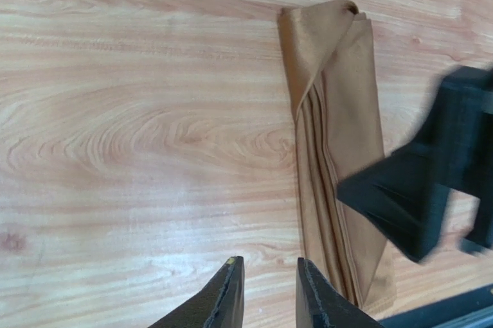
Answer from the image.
Along the approach direction, how far is the cloth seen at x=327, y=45 past the fingertips? Use cm. Reply in plain English. -> 22.8 centimeters ahead.
Are you pointing at the cloth closely enough that the miss is under 3 centimeters? Write 1 for yes and 0 for no. -> 0
